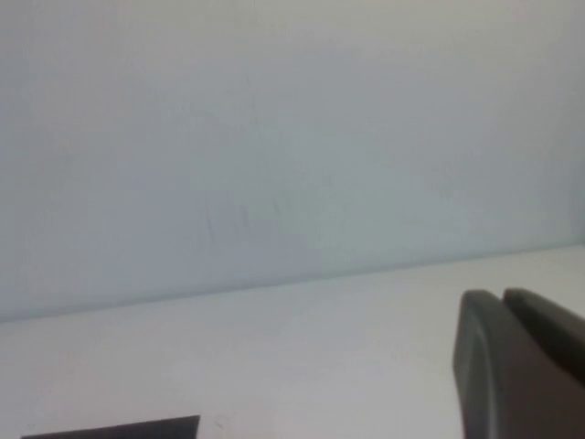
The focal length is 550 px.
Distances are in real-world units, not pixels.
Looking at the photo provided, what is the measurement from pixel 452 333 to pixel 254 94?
0.382 m

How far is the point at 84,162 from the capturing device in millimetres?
732

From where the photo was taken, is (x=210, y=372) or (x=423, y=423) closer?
(x=423, y=423)

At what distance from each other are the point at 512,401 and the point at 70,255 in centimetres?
78.7

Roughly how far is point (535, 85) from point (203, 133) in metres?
0.444

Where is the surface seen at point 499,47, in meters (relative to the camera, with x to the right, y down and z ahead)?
(0.275, -0.229, 0.712)

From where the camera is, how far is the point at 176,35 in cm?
67.6

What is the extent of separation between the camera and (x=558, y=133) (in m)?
0.764

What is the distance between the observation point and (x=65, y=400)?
0.621m

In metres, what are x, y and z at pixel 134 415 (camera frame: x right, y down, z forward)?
(-0.157, 0.199, 0.580)

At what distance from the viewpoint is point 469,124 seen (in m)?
0.749

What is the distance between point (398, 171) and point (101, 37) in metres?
0.420

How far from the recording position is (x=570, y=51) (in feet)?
2.371

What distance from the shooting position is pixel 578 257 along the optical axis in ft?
2.586

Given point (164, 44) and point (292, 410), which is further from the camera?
point (164, 44)

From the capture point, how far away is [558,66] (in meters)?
0.728

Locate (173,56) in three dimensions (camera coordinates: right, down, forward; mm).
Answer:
(-138, -210, 685)

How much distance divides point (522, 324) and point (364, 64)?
0.650 m

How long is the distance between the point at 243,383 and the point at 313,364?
0.082m

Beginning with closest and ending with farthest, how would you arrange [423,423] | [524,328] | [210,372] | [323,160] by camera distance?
[524,328], [423,423], [210,372], [323,160]

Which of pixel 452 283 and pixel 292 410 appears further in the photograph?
pixel 452 283

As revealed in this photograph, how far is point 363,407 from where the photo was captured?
0.541m

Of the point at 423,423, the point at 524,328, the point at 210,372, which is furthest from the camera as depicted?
the point at 210,372
